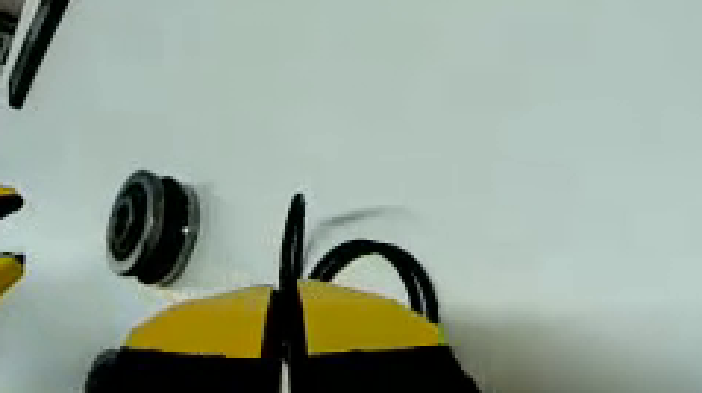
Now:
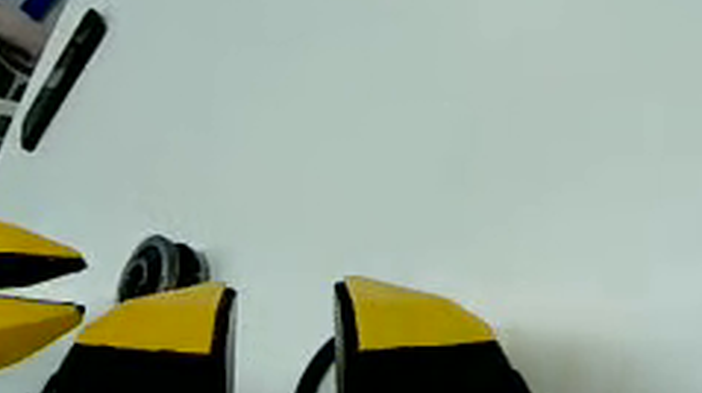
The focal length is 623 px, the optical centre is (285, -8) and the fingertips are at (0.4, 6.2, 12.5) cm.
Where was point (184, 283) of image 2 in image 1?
[171, 223]
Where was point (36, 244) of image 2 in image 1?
out of view
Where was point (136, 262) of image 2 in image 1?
[122, 203]
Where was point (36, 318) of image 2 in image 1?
out of view
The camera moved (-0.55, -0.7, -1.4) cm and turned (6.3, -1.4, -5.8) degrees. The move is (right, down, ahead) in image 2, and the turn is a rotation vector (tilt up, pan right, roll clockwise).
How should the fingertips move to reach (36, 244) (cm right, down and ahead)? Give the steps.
Same point in image 1: out of view, so can't triangulate
Depth ~ 22.4 cm
Right of the camera ~ -10.1 cm
Down from the camera ~ 10.3 cm
Offset = (right, down, depth) - fingertips = (-10.1, 10.3, 22.4) - (0.4, 6.2, 12.5) = (-10.5, 4.1, 9.9) cm
Between the fingers? no
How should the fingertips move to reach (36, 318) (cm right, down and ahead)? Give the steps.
Same point in image 1: out of view, so can't triangulate
Depth ~ 19.3 cm
Right of the camera ~ -9.1 cm
Down from the camera ~ 12.0 cm
Offset = (right, down, depth) - fingertips = (-9.1, 12.0, 19.3) - (0.4, 6.2, 12.5) = (-9.5, 5.8, 6.8) cm
Between the fingers? no
